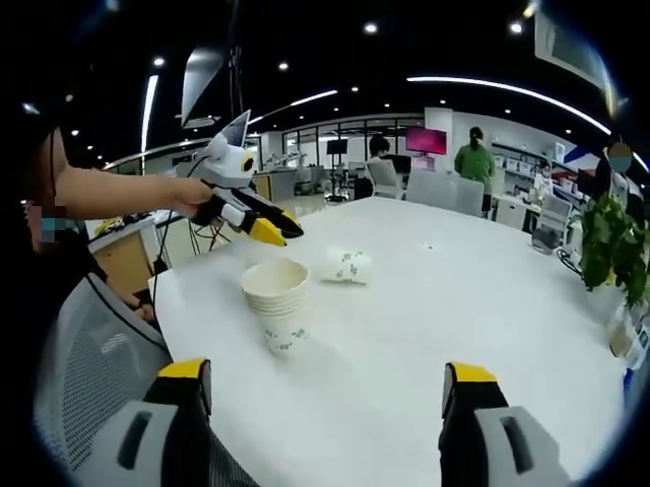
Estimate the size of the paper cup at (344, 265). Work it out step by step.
Actual size ≈ 7.9 cm
Opposite edges: (324, 263), (370, 268)
Size in the image = √((370 - 324)² + (268 - 263)²) = 46 px
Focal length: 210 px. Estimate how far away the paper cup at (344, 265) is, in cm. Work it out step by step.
Distance from the camera = focal length × actual size / size in the image = 210 × 7.9 / 46 = 36.1 cm
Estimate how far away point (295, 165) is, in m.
5.093
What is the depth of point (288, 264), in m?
0.246
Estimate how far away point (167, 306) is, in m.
0.335
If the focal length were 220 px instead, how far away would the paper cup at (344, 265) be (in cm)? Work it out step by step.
Distance from the camera = focal length × actual size / size in the image = 220 × 7.9 / 46 = 37.8 cm
